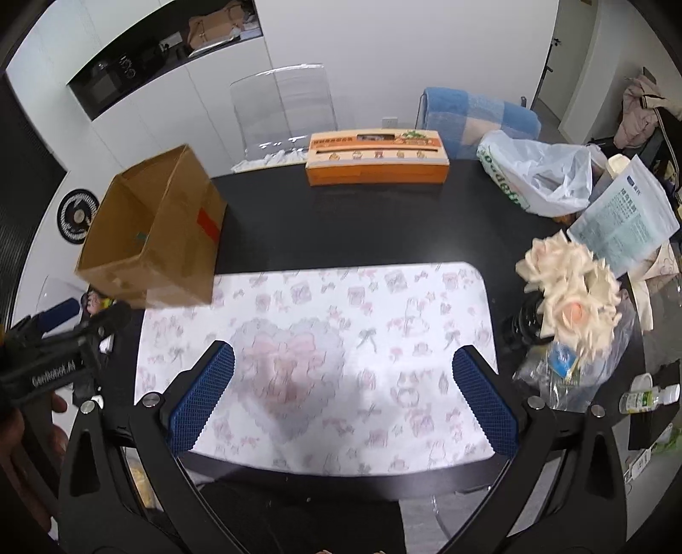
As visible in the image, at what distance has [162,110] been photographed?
40.22 inches

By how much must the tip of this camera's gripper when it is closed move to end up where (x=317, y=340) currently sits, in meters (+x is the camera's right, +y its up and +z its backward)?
(-0.046, -0.090, -0.337)

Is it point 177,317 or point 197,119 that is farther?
point 197,119

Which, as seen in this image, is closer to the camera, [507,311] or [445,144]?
[507,311]

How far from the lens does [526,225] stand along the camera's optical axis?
530 mm

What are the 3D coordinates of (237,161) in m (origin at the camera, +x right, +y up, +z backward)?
(-0.667, 0.696, -1.459)

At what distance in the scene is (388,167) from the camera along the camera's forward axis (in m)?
0.569

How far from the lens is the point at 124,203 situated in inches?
18.70

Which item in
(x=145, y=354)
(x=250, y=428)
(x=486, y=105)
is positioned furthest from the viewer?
(x=486, y=105)

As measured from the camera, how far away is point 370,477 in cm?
34.5

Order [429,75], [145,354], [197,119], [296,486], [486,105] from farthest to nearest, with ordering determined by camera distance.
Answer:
[197,119], [429,75], [486,105], [145,354], [296,486]

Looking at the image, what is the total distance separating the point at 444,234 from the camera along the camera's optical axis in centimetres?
53.7

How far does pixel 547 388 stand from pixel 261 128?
4.721 ft

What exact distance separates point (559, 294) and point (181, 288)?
23.68 inches

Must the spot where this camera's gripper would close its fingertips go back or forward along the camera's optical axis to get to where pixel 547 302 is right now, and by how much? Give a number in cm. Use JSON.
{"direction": "forward", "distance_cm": 12.5}

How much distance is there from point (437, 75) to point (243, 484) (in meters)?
1.583

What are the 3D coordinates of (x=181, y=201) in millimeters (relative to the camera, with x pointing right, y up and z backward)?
(-312, 136, -426)

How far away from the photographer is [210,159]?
1424 millimetres

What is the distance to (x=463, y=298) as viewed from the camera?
18.59 inches

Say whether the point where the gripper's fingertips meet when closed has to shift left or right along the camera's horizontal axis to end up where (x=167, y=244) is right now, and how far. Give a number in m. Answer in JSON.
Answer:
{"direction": "left", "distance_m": 0.307}

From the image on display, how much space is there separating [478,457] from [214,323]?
58.6cm

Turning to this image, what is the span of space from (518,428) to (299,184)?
66.1 cm

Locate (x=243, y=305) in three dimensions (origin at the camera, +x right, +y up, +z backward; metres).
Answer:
(-0.204, -0.071, -0.509)

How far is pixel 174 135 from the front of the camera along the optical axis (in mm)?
1199

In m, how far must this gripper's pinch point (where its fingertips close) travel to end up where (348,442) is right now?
0.359

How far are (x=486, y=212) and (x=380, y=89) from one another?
91.8 cm

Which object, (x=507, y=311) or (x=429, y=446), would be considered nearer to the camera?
(x=429, y=446)
